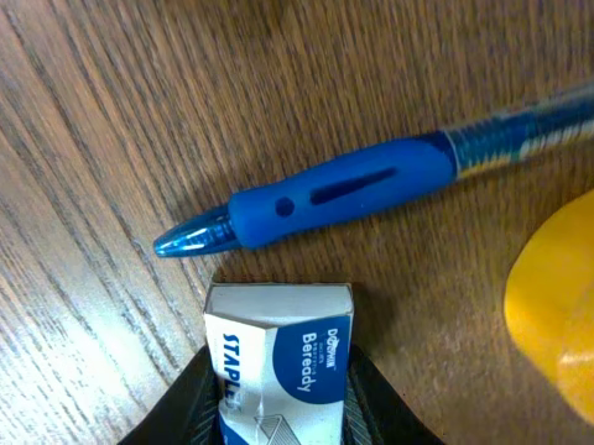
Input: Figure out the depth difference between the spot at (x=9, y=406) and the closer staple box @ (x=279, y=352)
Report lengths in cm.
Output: 2.3
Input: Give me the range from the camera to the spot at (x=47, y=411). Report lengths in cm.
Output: 10.0
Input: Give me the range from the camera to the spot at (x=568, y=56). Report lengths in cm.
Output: 7.8
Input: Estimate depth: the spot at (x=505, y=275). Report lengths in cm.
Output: 9.6
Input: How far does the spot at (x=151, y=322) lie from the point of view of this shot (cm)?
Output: 9.3
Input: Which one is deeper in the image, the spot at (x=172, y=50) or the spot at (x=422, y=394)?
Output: spot at (x=422, y=394)
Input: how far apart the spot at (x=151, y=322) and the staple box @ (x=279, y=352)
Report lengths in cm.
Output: 3.5
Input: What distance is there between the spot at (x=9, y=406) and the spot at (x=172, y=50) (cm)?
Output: 9.6
